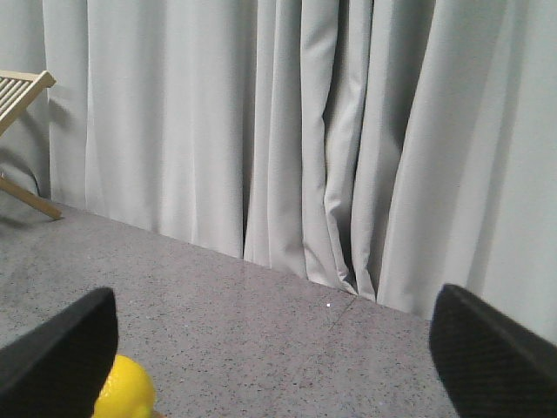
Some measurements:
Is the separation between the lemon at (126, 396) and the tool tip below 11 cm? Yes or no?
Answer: No.
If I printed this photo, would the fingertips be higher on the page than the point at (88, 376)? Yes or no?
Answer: Yes.
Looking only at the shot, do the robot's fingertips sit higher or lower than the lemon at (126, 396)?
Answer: Higher.
